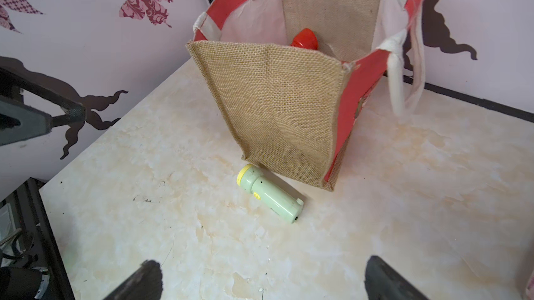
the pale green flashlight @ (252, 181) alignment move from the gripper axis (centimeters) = left 2.0, down 11.7
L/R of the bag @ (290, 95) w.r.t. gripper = right
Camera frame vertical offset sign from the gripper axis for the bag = up
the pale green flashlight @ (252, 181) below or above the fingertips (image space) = above
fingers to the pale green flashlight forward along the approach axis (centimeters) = 24.1
